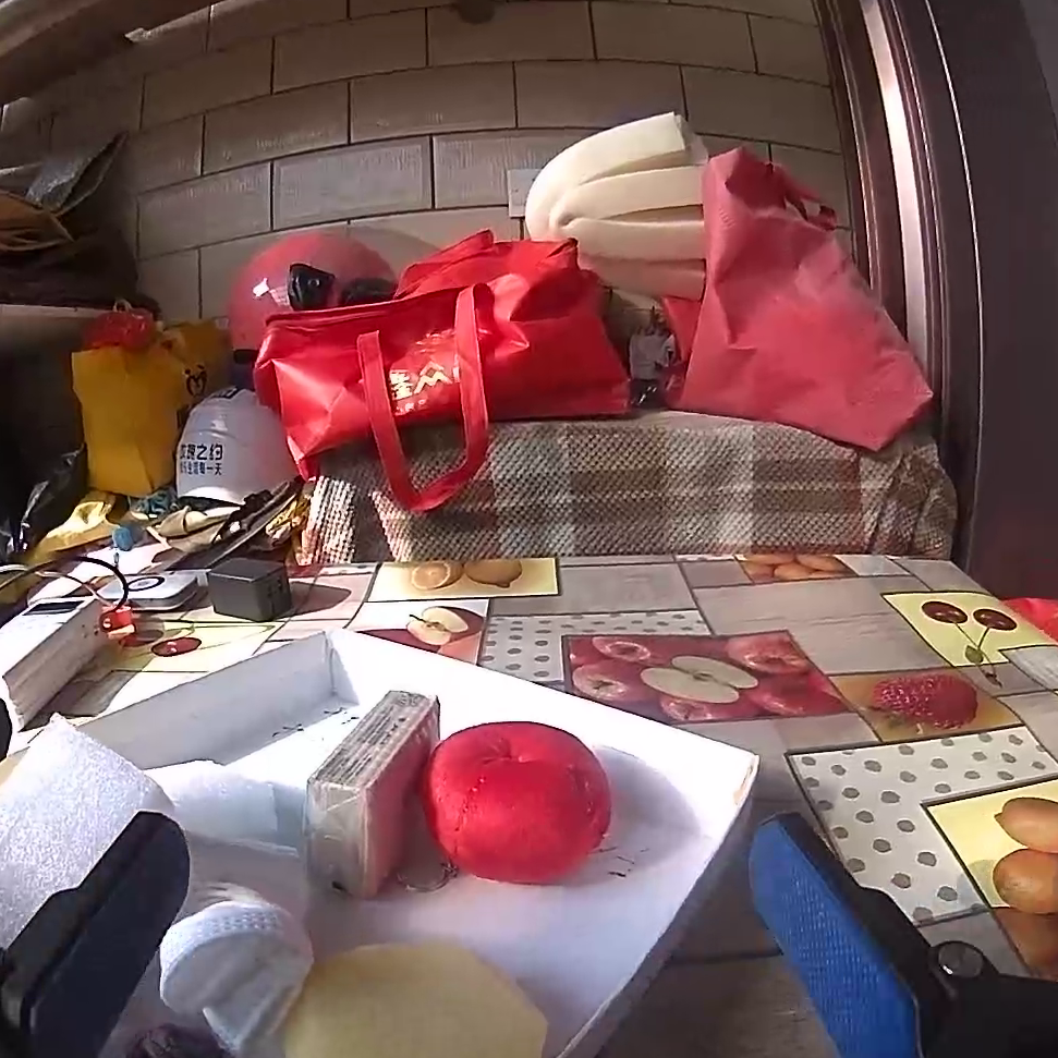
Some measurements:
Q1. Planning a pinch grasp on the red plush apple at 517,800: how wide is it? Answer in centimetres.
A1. 6.4 centimetres

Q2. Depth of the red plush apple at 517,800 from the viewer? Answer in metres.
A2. 0.215 metres

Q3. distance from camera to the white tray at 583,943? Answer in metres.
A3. 0.204 metres

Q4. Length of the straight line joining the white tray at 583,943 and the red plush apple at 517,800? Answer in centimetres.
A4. 5.4 centimetres

